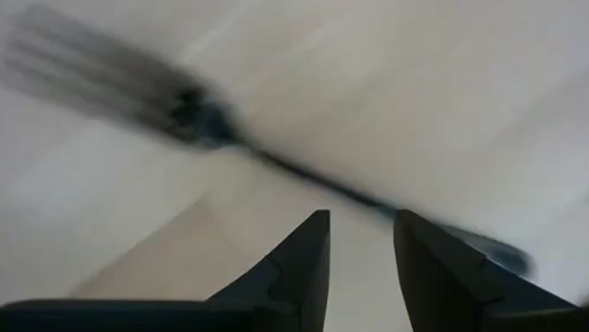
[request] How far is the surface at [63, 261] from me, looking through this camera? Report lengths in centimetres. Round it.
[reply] 15
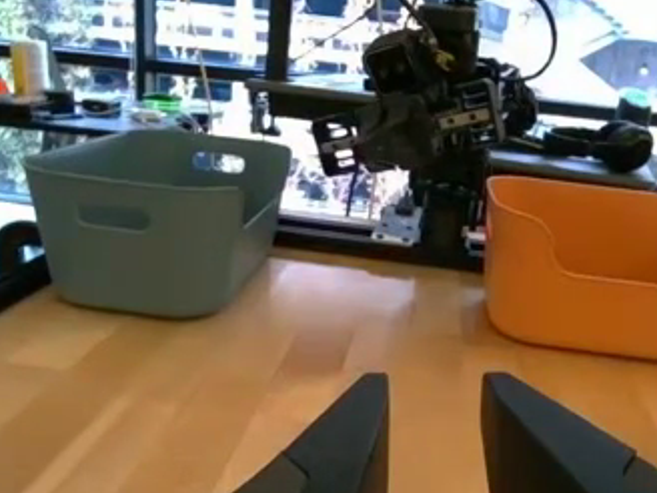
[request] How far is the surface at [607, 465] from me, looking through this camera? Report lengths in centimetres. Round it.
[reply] 7
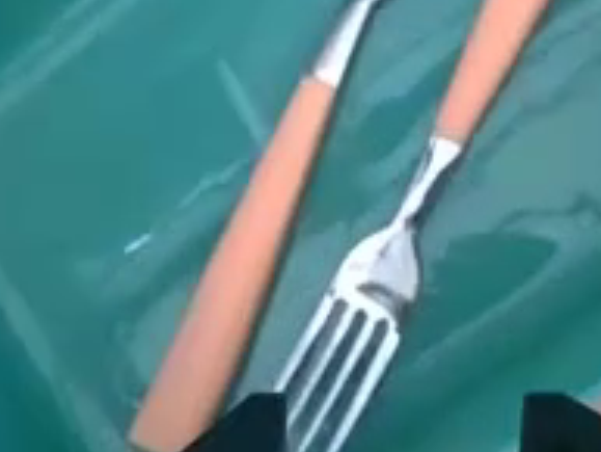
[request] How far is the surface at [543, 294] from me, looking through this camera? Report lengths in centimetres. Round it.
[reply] 27
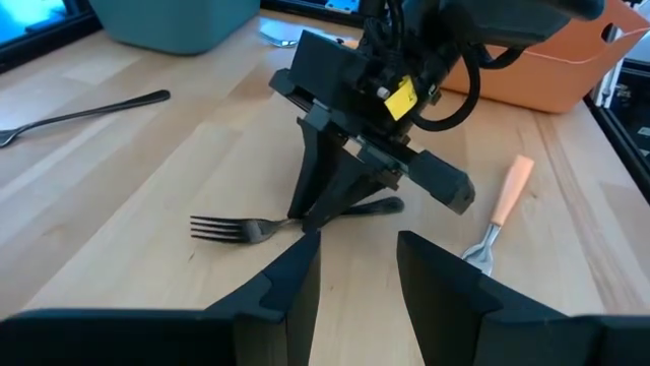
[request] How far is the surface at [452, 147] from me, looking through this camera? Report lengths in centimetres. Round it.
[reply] 36
